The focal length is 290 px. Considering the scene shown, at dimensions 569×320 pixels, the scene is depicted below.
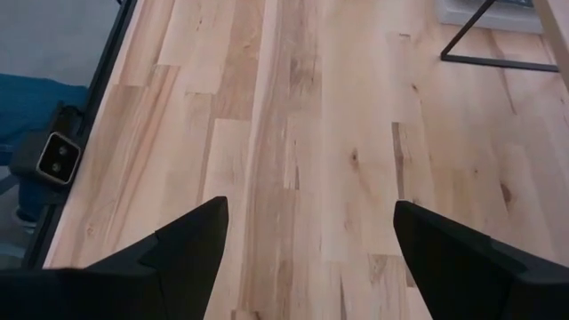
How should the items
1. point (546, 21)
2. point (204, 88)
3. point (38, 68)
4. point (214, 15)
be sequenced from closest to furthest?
point (546, 21) < point (204, 88) < point (214, 15) < point (38, 68)

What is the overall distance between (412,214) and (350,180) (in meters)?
0.248

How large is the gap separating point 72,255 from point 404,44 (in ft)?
1.618

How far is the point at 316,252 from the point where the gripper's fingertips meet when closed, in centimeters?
21.1

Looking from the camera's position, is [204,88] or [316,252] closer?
[316,252]

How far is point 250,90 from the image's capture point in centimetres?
37.5

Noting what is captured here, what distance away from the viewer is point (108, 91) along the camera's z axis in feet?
1.175

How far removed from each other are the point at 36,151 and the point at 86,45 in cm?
116.2

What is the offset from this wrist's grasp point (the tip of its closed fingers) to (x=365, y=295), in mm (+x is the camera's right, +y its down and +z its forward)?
(71, 117, 183)

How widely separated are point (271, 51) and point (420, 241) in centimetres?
36.6

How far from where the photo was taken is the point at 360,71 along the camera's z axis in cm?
40.1

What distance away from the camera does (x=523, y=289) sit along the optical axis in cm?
5.6

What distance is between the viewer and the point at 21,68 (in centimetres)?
111.5

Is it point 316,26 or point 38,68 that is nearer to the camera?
point 316,26

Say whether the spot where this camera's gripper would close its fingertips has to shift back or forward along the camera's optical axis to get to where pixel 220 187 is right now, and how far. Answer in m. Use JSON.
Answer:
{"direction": "forward", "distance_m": 0.214}

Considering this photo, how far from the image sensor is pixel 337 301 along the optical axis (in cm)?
28.8

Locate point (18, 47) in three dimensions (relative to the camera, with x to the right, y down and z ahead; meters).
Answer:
(-1.073, -0.460, 1.148)

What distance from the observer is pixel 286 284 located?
0.291m

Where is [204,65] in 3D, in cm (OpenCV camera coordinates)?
(-10.8, -13.0, 38.4)

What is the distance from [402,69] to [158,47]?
1.115 ft

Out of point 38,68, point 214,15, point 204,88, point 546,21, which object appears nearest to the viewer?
point 546,21

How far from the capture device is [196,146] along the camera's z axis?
33.9cm

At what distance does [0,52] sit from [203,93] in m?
1.303

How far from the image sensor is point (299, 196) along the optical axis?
1.070 feet

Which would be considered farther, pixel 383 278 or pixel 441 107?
pixel 441 107

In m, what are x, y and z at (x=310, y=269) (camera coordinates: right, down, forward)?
(0.026, 0.111, 0.298)

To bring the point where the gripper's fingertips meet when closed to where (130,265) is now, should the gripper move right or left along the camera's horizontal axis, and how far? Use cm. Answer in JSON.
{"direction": "left", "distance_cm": 4.2}
